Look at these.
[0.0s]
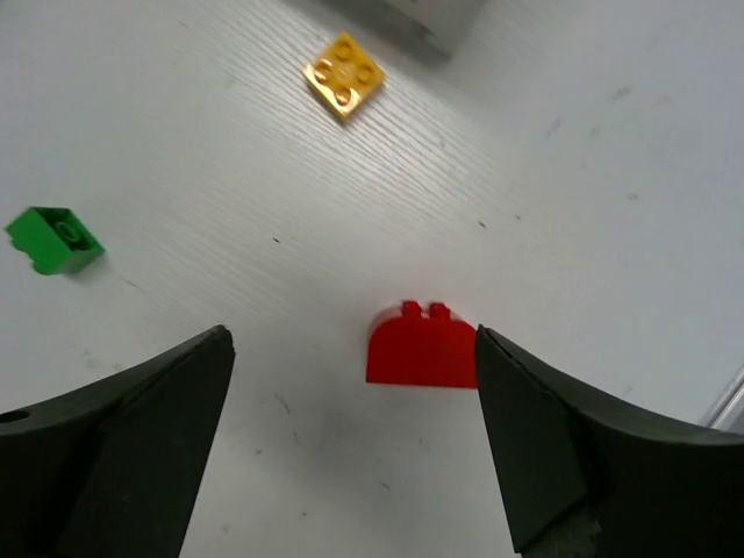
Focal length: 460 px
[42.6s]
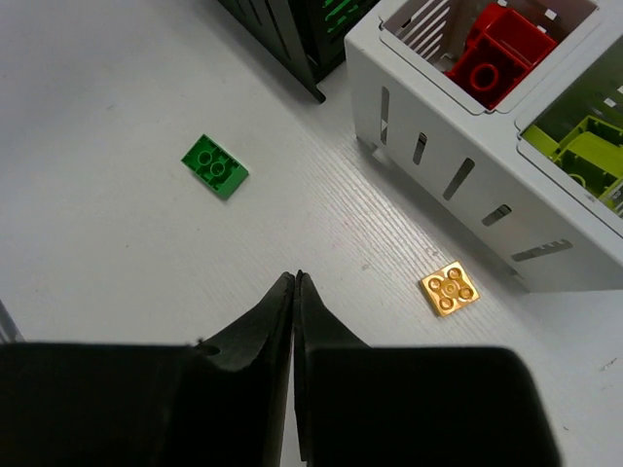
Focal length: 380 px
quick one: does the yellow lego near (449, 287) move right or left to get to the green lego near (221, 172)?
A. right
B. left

B

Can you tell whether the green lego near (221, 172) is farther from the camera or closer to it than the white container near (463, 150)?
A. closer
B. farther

B

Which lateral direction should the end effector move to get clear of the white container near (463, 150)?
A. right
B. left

B

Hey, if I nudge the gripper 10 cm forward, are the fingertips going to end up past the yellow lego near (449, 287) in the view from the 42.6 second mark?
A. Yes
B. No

A

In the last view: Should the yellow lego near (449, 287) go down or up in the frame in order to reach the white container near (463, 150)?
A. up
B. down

A

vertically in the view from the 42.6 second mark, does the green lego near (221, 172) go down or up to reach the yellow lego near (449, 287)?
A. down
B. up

A

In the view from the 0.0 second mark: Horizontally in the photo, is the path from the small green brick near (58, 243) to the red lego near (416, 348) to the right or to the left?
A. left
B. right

B

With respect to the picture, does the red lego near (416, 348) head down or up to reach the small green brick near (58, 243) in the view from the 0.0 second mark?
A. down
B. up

B

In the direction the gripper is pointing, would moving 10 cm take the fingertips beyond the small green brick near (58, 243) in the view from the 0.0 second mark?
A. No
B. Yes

B

